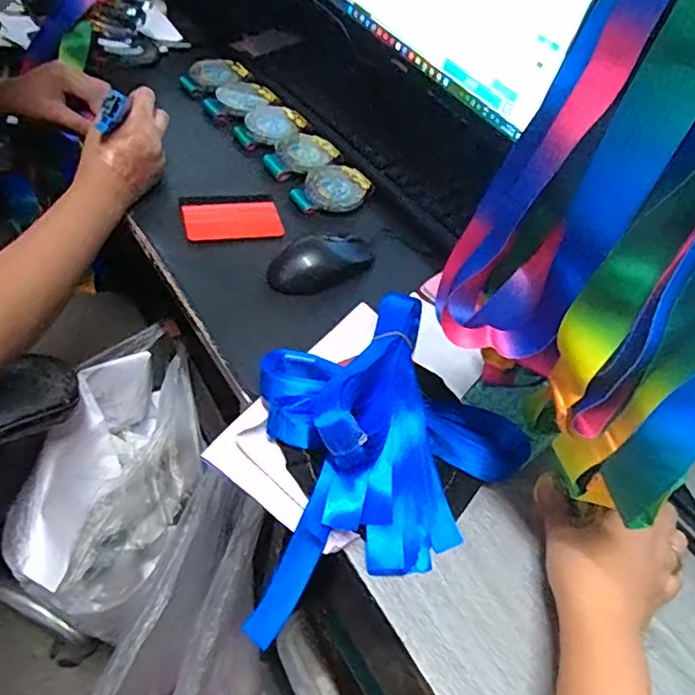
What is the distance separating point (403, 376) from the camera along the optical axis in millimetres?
457

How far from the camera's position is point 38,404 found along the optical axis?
511mm

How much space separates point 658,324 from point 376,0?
2.101 ft

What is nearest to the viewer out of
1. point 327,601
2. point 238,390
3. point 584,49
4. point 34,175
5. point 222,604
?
point 584,49

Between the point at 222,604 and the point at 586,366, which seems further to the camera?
the point at 222,604

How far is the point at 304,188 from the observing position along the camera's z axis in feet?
2.171

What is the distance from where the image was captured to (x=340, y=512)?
1.318ft

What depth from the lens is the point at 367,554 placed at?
40.6 centimetres

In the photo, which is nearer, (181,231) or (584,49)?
(584,49)

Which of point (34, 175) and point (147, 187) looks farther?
point (34, 175)

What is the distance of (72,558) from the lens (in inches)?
23.12

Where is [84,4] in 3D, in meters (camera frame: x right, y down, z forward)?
(-0.318, -0.413, 0.712)

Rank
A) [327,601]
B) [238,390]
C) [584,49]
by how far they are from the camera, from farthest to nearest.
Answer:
[327,601], [238,390], [584,49]

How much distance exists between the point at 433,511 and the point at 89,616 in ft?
1.336

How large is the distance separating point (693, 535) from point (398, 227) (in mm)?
404

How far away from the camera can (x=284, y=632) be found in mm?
717

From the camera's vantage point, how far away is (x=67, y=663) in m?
0.917

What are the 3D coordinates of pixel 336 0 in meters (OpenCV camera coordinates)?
(-0.016, -0.483, 0.821)

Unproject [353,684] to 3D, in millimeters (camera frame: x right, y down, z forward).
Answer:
(7, 413, 723)

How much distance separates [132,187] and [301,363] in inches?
10.79

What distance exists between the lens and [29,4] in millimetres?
815

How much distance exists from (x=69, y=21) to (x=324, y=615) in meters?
0.789

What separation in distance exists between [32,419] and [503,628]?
413mm
